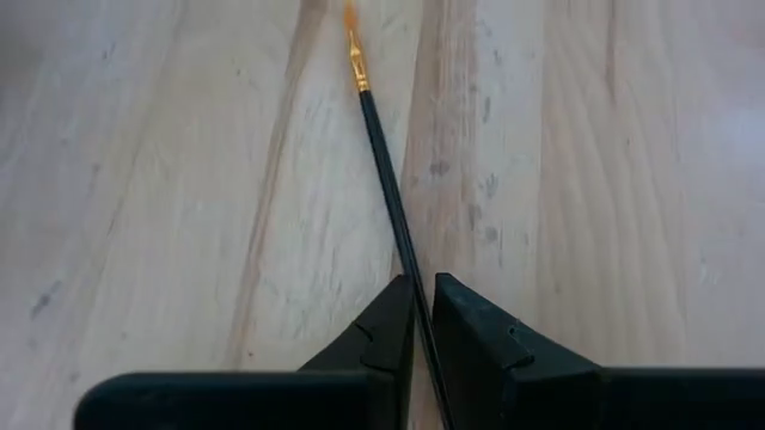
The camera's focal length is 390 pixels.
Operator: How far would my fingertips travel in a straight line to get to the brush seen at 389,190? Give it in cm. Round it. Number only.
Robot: 3
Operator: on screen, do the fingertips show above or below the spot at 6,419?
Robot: above
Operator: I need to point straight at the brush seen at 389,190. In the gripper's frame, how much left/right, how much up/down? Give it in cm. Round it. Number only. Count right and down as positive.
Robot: (-1, -2)
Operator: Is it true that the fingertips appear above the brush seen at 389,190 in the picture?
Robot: no
